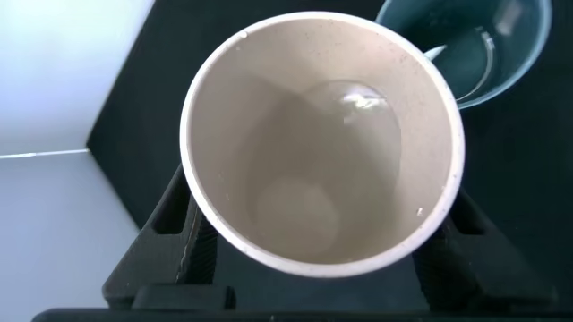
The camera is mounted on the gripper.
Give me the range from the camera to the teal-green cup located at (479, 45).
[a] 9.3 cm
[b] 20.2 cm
b
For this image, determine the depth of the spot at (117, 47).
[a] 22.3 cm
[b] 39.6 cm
b
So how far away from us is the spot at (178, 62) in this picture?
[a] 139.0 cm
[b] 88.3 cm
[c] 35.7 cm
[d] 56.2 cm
c
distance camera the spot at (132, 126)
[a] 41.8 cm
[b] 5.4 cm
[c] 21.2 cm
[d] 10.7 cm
a
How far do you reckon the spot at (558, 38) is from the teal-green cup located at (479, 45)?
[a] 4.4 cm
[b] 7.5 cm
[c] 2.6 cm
a
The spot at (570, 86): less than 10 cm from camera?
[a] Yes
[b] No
b
